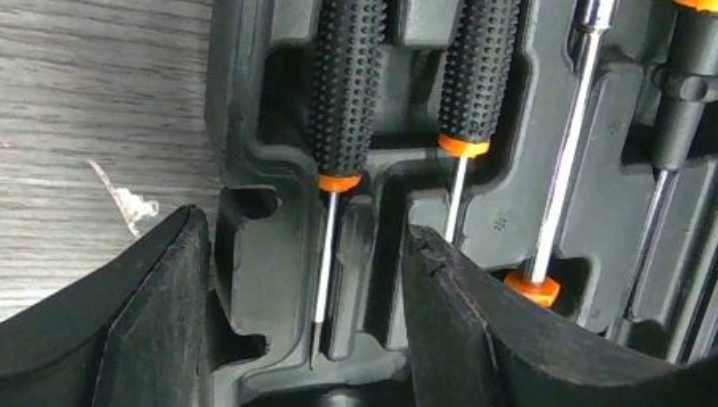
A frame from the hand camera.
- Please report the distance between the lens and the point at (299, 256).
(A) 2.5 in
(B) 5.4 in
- (B)
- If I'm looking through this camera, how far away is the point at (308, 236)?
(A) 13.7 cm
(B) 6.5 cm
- (A)
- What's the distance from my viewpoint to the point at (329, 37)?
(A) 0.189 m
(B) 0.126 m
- (B)
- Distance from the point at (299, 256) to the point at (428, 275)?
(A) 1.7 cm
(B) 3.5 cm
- (B)
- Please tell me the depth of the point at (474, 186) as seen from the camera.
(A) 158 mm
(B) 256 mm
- (A)
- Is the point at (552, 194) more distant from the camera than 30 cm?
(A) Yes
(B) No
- (B)
